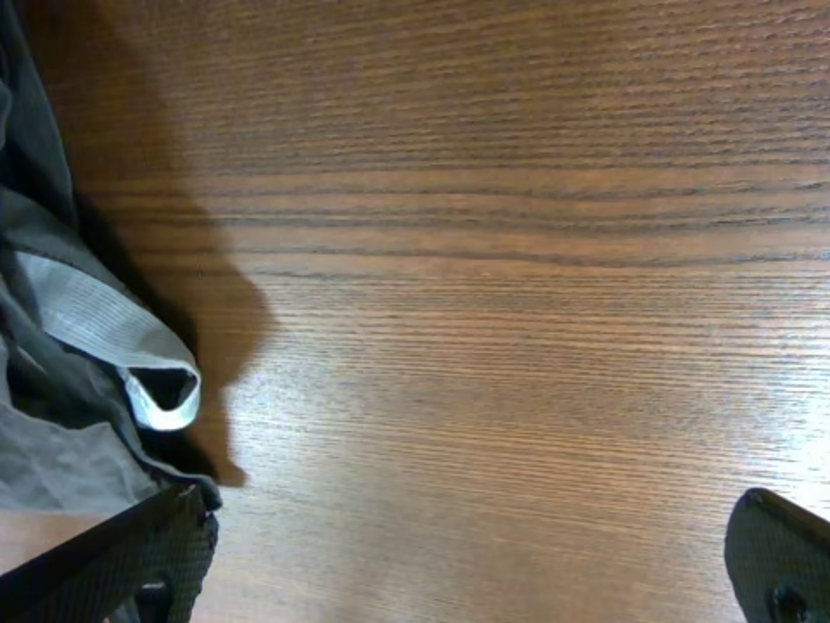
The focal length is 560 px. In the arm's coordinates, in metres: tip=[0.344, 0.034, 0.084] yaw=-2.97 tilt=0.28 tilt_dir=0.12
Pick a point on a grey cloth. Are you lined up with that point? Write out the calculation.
Grey cloth: pixel (30, 438)
Spot straight below the gripper: (553, 304)
Error right in the image ≈ -0.216 m
Error up in the image ≈ -0.077 m
Image right, in the arm's axes = (cos(yaw), sin(yaw)) = (cos(-2.97), sin(-2.97)) = (-0.985, -0.171)
Image up, in the arm's axes = (-sin(yaw), cos(yaw)) = (0.171, -0.985)
Move = error right × image right + error up × image up = -0.216 × (-0.985, -0.171) + (-0.077) × (0.171, -0.985) = (0.200, 0.113) m
Target = tip + move = (0.344, 0.034) + (0.200, 0.113) = (0.544, 0.147) m
Distance to move = √(0.200² + 0.113²) = 0.230 m
Lined up (within 0.02 m)? 0.230 ≥ 0.02, so no
